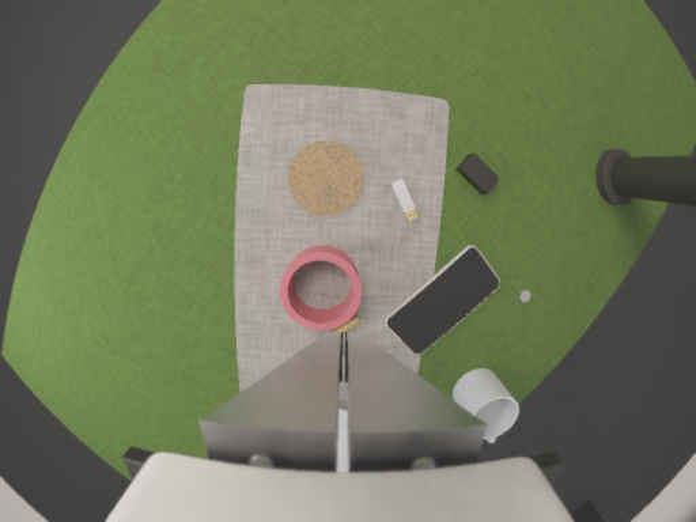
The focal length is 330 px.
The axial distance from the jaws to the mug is 216 millimetres.
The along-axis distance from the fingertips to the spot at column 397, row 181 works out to 250 millimetres.
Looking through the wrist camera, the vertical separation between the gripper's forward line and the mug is 181 millimetres down.
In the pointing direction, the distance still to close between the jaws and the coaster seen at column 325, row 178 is 253 millimetres.
